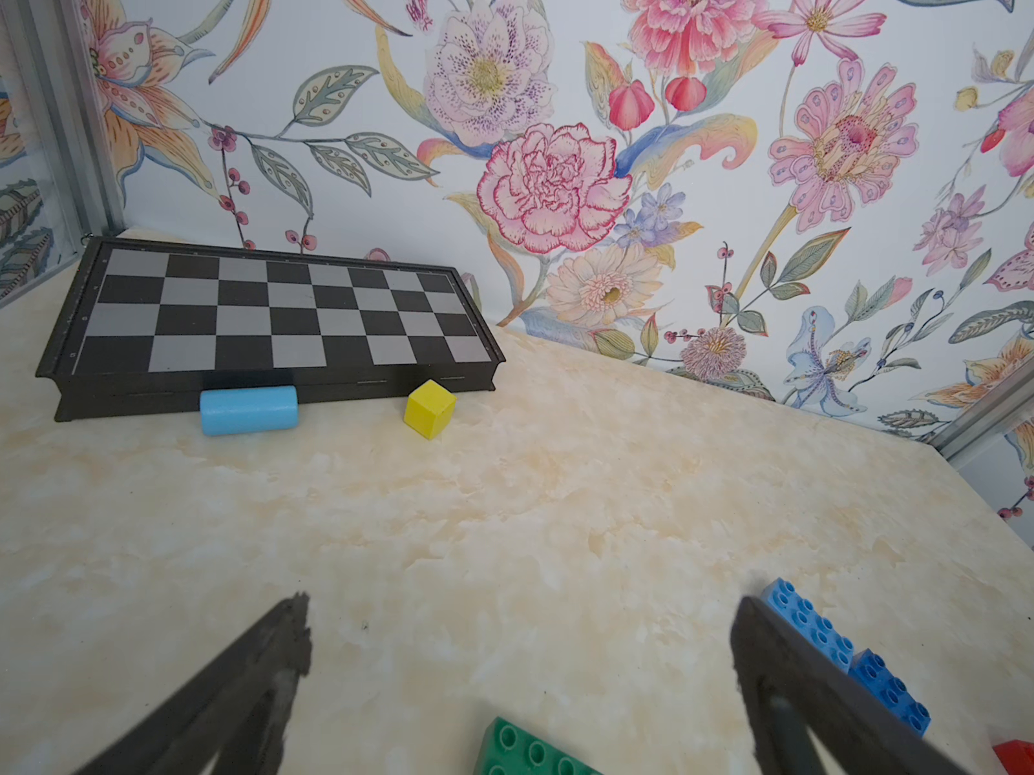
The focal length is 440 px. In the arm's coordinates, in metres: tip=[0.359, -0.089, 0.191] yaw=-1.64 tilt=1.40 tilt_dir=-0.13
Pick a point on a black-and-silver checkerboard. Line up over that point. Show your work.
Black-and-silver checkerboard: pixel (282, 314)
Going straight down, the gripper lands: below the image
Offset right in the image ≈ -0.158 m
Offset up in the image ≈ 0.269 m
Image right, in the arm's axes = (cos(yaw), sin(yaw)) = (cos(-1.64), sin(-1.64)) = (-0.069, -0.998)
Image up, in the arm's axes = (-sin(yaw), cos(yaw)) = (0.998, -0.069)
Move = offset right * image right + offset up * image up = -0.158 * (-0.069, -0.998) + 0.269 * (0.998, -0.069) = (0.279, 0.139) m
Goal = tip + move = (0.359, -0.089) + (0.279, 0.139) = (0.638, 0.050) m
Length of the move = sqrt(0.279^2 + 0.139^2) = 0.312 m
Lined up before moving (within 0.02 m)? 0.312 >= 0.02, so no
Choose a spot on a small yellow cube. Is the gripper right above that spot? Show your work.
Small yellow cube: pixel (428, 409)
Going straight down, the gripper lands: below the image
Offset right in the image ≈ -0.026 m
Offset up in the image ≈ 0.217 m
Image right, in the arm's axes = (cos(yaw), sin(yaw)) = (cos(-1.64), sin(-1.64)) = (-0.069, -0.998)
Image up, in the arm's axes = (-sin(yaw), cos(yaw)) = (0.998, -0.069)
Move = offset right * image right + offset up * image up = -0.026 * (-0.069, -0.998) + 0.217 * (0.998, -0.069) = (0.218, 0.011) m
Goal = tip + move = (0.359, -0.089) + (0.218, 0.011) = (0.577, -0.078) m
Length of the move = sqrt(0.218^2 + 0.011^2) = 0.218 m
Lined up (within 0.02 m)? 0.218 >= 0.02, so no
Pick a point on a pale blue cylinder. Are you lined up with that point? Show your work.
Pale blue cylinder: pixel (248, 409)
Going straight down, the gripper lands: below the image
Offset right in the image ≈ -0.144 m
Offset up in the image ≈ 0.179 m
Image right, in the arm's axes = (cos(yaw), sin(yaw)) = (cos(-1.64), sin(-1.64)) = (-0.069, -0.998)
Image up, in the arm's axes = (-sin(yaw), cos(yaw)) = (0.998, -0.069)
Move = offset right * image right + offset up * image up = -0.144 * (-0.069, -0.998) + 0.179 * (0.998, -0.069) = (0.189, 0.131) m
Goal = tip + move = (0.359, -0.089) + (0.189, 0.131) = (0.548, 0.042) m
Length of the move = sqrt(0.189^2 + 0.131^2) = 0.230 m
Lined up (within 0.02 m)? 0.230 >= 0.02, so no
